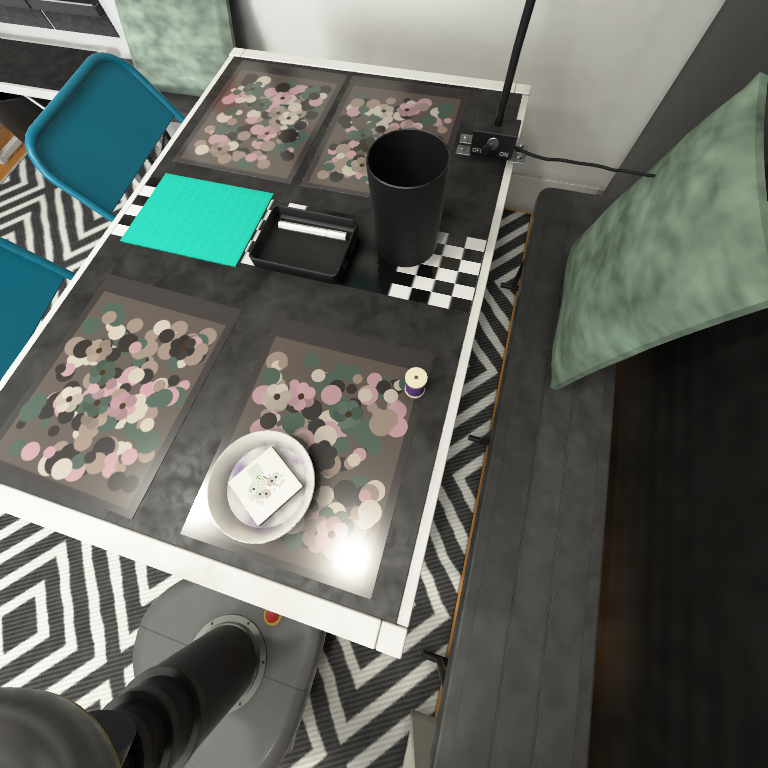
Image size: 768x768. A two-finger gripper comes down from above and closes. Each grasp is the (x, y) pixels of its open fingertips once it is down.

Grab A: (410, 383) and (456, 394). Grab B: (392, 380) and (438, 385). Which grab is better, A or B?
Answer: B

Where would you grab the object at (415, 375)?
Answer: [[398, 382], [432, 387]]

